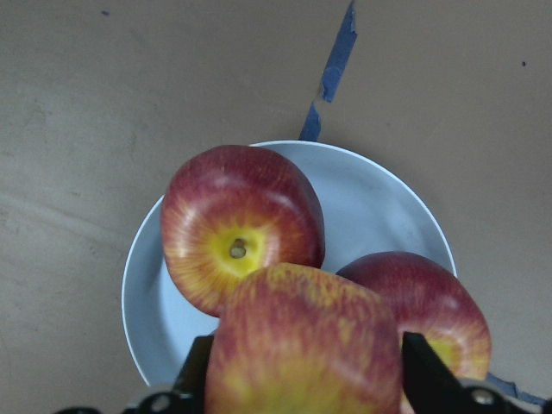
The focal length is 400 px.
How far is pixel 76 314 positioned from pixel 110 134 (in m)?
0.111

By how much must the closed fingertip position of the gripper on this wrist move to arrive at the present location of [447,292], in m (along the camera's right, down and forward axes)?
(0.060, -0.022, 0.009)

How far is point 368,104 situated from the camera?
0.217m

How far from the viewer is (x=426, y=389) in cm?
12.9

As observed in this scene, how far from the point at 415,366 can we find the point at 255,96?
15.3cm

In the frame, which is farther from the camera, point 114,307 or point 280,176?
point 114,307

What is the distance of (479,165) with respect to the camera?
220mm

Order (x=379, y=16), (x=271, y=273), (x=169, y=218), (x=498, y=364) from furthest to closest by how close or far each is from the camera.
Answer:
1. (x=498, y=364)
2. (x=379, y=16)
3. (x=169, y=218)
4. (x=271, y=273)

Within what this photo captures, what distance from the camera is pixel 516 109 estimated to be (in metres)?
0.214

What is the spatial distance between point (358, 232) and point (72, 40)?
0.189m

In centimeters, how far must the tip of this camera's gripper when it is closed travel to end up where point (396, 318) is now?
3.9

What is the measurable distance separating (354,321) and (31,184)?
0.670 feet

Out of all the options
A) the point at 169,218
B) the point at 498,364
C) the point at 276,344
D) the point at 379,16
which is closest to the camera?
the point at 276,344

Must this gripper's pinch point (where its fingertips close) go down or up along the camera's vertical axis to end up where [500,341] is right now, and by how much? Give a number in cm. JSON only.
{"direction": "down", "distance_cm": 2.1}

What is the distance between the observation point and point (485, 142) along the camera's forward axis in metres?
0.218

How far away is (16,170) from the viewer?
229mm

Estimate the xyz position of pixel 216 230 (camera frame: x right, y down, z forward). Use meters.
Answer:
(-0.024, 0.009, 0.159)

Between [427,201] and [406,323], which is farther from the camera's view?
[427,201]

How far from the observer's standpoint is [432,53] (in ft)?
0.694

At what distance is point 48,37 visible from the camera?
0.217m

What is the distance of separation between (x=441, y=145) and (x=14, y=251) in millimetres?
253

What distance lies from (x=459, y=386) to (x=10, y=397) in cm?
27.0

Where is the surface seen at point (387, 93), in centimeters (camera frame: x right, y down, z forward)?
(5.9, -6.2, 21.5)

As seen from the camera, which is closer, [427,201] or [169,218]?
[169,218]

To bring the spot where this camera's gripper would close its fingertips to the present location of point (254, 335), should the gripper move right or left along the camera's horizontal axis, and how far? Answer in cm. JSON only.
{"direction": "left", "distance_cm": 1.9}

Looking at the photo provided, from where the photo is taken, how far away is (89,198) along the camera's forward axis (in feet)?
0.755

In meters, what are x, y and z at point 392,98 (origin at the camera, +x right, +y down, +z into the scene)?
(0.062, -0.059, 0.216)
